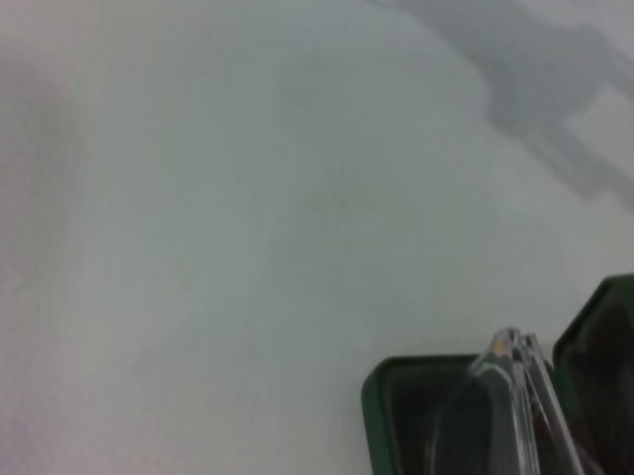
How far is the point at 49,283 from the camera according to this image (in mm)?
233

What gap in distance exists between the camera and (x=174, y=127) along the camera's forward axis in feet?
0.904

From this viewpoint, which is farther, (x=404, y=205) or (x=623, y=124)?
(x=623, y=124)

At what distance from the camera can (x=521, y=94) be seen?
33.5 centimetres

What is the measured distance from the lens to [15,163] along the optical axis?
0.251 m

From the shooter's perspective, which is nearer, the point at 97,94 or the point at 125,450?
the point at 125,450

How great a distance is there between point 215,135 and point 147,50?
0.045 metres

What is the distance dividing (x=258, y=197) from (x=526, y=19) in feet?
0.583

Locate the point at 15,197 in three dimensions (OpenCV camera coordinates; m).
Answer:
(-0.097, -0.013, 0.245)

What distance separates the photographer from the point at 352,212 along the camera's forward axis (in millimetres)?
278

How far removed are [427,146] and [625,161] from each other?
9.4 cm

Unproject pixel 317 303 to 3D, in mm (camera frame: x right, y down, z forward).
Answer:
(0, 22, 254)

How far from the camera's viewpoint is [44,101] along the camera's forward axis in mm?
267

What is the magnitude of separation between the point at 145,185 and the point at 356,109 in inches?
3.68

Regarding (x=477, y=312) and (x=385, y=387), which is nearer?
(x=385, y=387)

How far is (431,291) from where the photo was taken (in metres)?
0.269

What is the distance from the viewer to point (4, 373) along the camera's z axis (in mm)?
215

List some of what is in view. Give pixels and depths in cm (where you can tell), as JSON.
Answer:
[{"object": "case", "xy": [393, 413], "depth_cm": 21.9}, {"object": "clear glasses", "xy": [512, 439]}]
